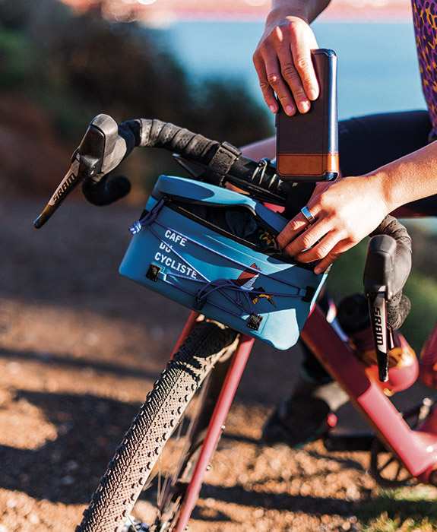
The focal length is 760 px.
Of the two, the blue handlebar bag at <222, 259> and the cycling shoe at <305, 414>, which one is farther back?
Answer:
the cycling shoe
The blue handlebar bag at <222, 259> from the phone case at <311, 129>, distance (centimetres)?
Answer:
~18.1 centimetres
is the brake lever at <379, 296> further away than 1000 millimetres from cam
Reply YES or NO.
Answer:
NO
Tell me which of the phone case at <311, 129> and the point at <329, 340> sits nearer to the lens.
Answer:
the phone case at <311, 129>
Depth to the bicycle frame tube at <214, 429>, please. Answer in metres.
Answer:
~1.003 metres
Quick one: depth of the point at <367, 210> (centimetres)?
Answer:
~84.4 centimetres
